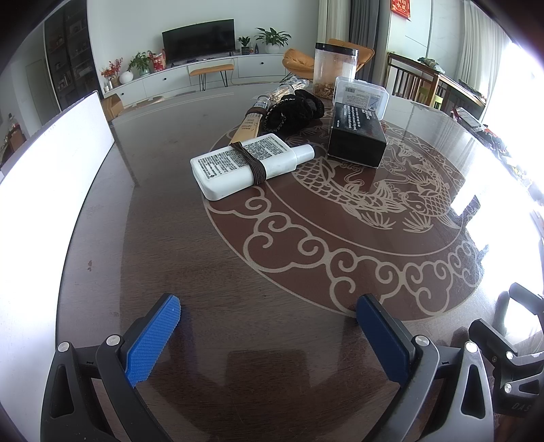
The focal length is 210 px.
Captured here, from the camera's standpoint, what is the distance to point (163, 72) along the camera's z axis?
1.73 m

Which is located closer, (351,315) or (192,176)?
(351,315)

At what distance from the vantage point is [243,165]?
0.521ft

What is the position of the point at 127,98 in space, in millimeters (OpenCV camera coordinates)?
(-1815, -1789, 1824)

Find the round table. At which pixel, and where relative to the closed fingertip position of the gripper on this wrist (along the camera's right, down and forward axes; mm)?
(142,238), offset (-94, -33, 8)

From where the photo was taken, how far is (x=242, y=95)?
33.1 cm

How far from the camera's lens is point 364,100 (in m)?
0.26

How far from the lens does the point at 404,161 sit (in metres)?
0.20

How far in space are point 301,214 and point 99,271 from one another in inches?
6.37

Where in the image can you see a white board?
(50, 159)

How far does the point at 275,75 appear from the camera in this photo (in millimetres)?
2052

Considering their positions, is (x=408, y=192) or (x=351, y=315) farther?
(x=408, y=192)

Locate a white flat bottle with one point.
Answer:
(248, 163)

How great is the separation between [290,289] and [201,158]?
0.12 metres

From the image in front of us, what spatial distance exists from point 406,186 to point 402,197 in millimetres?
23

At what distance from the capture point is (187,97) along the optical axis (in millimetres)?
358

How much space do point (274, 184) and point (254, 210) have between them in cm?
3.3

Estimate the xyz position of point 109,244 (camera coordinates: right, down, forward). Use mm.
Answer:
(-128, 7, 135)

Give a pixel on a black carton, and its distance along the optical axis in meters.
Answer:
(357, 132), 0.167 meters

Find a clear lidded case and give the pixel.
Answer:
[361,96]

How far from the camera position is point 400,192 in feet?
0.55

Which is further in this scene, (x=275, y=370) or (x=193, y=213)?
(x=193, y=213)

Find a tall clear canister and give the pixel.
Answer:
(334, 70)
